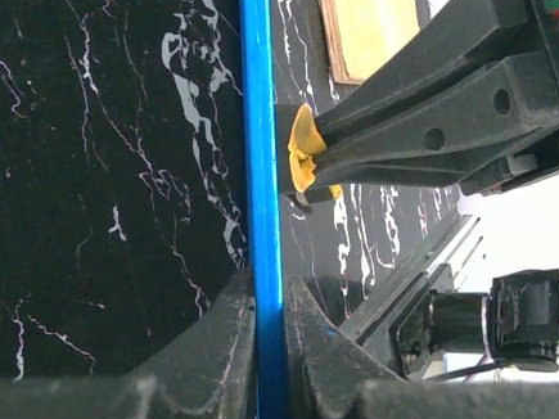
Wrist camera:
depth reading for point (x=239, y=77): 34 cm
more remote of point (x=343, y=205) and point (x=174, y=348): point (x=343, y=205)
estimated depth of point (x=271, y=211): 12 cm
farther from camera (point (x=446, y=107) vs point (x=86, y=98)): point (x=86, y=98)
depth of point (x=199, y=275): 29 cm
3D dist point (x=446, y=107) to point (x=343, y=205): 26 cm
